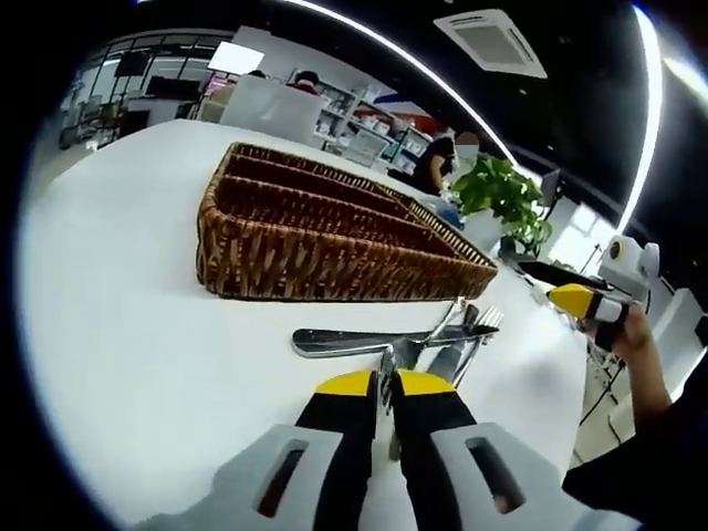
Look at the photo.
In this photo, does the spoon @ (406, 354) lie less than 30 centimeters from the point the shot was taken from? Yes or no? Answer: yes
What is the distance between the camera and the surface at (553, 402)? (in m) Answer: ~0.183 meters
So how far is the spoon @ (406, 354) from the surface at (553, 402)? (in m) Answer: ~0.213 meters
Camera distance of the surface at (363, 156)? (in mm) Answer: ~2264 millimeters
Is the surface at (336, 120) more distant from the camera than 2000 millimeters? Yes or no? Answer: yes
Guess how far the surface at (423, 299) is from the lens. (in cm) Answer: ~23.3 centimeters
